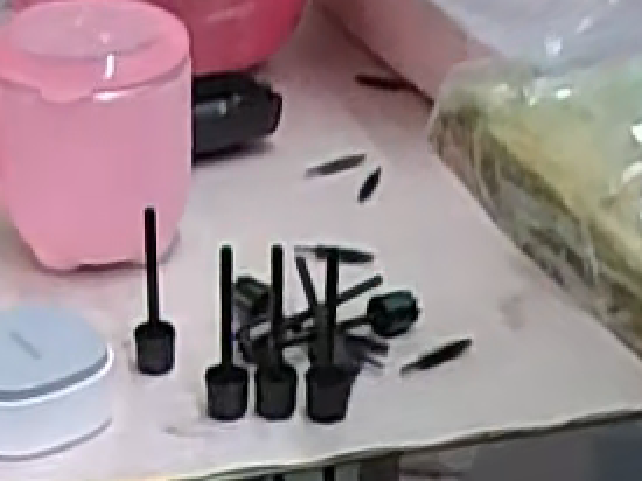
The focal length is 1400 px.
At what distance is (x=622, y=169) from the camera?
0.302 metres

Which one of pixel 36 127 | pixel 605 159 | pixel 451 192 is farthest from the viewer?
pixel 451 192

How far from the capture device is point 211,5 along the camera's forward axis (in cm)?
67.3

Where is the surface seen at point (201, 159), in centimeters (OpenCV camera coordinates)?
(-5.6, -3.8, 65.7)

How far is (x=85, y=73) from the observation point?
1.686 feet

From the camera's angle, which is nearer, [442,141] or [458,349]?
[442,141]

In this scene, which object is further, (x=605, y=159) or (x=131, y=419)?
(x=131, y=419)

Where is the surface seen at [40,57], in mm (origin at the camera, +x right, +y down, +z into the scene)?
(-105, -69, 519)

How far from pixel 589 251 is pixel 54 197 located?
0.304 m

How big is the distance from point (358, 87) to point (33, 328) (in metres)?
0.306

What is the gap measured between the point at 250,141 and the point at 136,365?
7.25 inches

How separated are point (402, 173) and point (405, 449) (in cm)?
23.2

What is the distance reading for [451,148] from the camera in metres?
0.354

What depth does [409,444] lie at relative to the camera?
1.453 ft

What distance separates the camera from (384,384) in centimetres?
49.8

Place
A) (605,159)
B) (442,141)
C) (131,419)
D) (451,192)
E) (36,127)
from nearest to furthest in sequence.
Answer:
(605,159), (442,141), (131,419), (36,127), (451,192)

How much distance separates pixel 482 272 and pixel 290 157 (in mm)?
120

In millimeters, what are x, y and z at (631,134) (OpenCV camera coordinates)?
(66, -23, 312)

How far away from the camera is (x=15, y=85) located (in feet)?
1.711

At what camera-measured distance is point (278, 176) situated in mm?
643

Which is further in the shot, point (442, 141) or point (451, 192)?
point (451, 192)

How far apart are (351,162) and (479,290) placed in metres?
0.115

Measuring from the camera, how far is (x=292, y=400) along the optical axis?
478 millimetres
